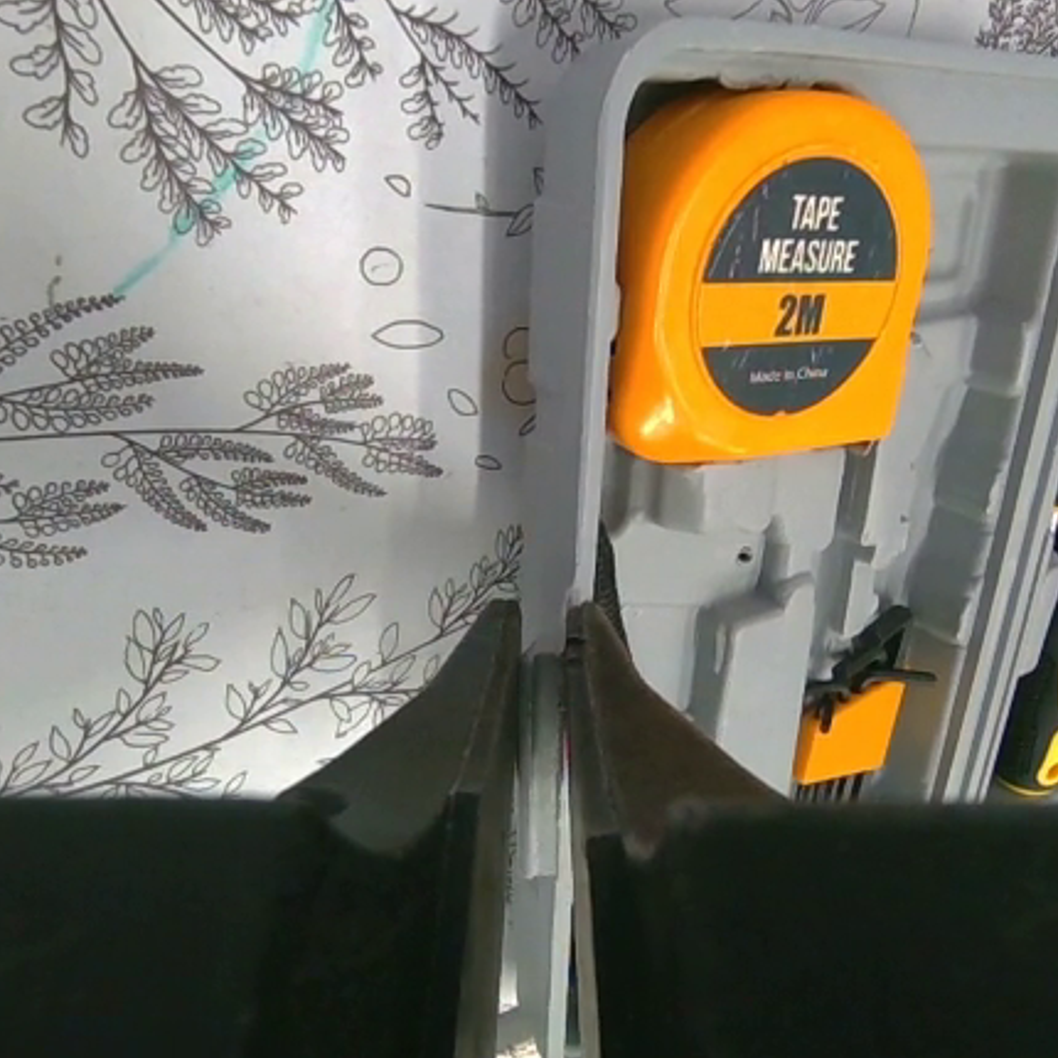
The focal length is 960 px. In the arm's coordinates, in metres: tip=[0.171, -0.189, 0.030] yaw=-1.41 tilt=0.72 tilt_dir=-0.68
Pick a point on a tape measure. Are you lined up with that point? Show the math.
Tape measure: at (771, 264)
Where the gripper would land if lowered straight down: (470, 562)
Offset right in the image ~ 0.037 m
Offset up in the image ~ 0.052 m
Image right, in the arm's axes = (cos(yaw), sin(yaw)) = (cos(-1.41), sin(-1.41)) = (0.160, -0.987)
Image up, in the arm's axes = (-sin(yaw), cos(yaw)) = (0.987, 0.160)
Move = offset right * image right + offset up * image up = 0.037 * (0.160, -0.987) + 0.052 * (0.987, 0.160) = (0.057, -0.028) m
Goal = tip + move = (0.171, -0.189) + (0.057, -0.028) = (0.228, -0.217) m
Length of the move = sqrt(0.057**2 + (-0.028)**2) = 0.064 m
Lined up (within 0.02 m)? 0.064 >= 0.02, so no
